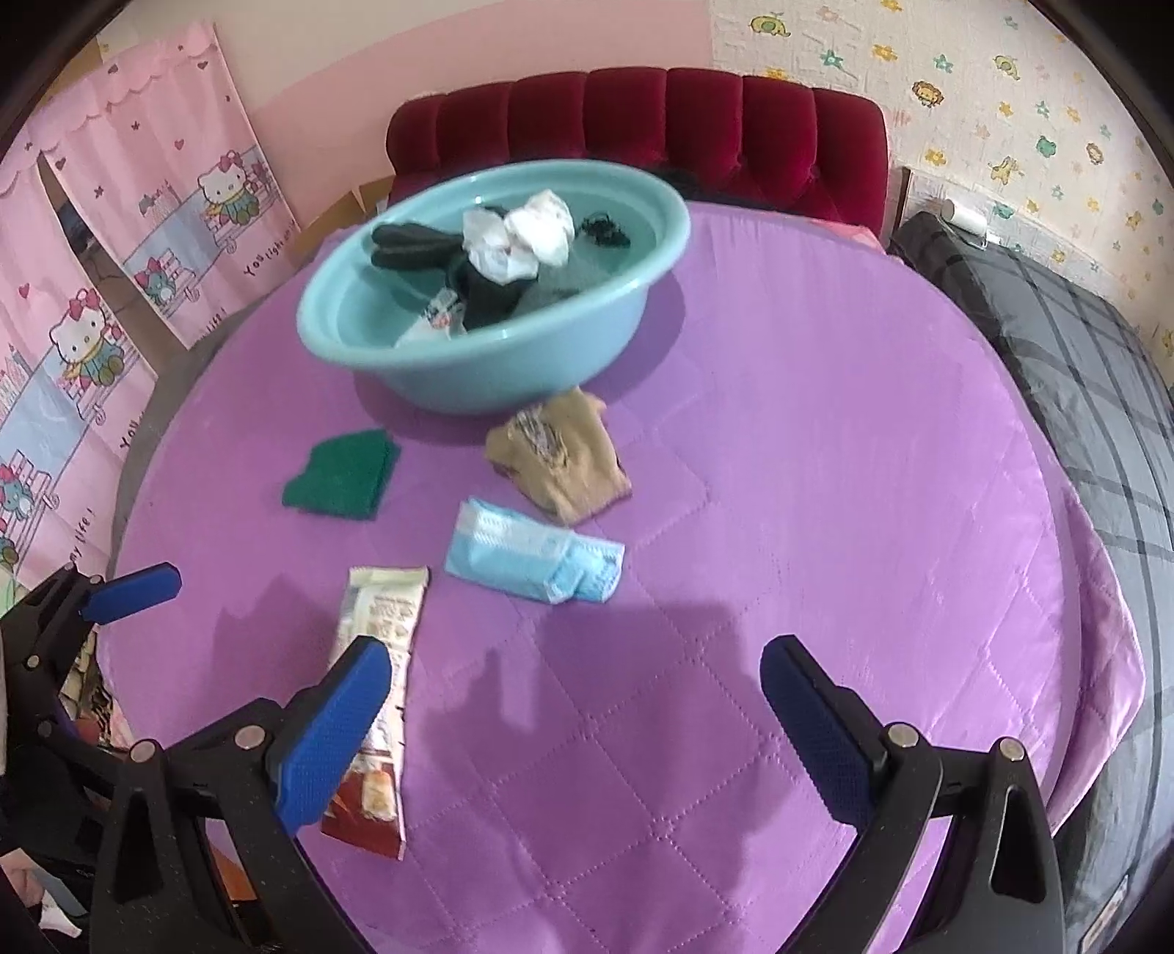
The green cloth seen at 344,478 would fall on which page of a book spread, right or left, if the image is printed as-is?
Answer: Left
If this photo were rotated 180 degrees, would the green cloth seen at 344,478 end up left of centre?
Answer: No
